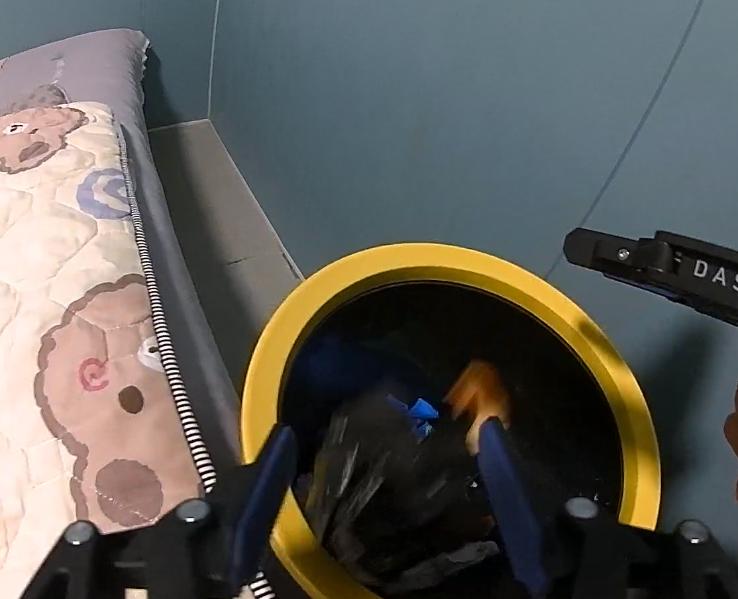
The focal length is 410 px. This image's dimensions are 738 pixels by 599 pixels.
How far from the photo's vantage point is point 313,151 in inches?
31.15

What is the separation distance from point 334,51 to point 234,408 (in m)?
0.63

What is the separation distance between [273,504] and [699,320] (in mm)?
362

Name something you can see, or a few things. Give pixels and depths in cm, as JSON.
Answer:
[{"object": "yellow-rimmed bin", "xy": [643, 408], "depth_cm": 23.8}]

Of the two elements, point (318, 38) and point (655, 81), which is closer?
point (655, 81)

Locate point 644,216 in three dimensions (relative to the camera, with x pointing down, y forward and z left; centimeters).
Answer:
(-7.9, 29.7, -24.3)

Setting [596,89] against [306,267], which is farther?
[306,267]

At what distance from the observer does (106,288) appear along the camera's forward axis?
0.25 meters

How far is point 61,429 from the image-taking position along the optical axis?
17.5 cm

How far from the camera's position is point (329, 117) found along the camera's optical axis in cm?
70.5

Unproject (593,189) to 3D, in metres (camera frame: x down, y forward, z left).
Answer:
(-0.108, 0.335, -0.211)

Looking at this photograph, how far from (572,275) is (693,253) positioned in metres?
0.29

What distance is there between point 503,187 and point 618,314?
18.8 centimetres

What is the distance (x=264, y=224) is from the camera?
1118 mm

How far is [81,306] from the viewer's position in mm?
232

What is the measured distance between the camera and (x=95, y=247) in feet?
0.89

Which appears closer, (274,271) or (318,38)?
(318,38)

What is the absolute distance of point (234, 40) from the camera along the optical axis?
1054 millimetres
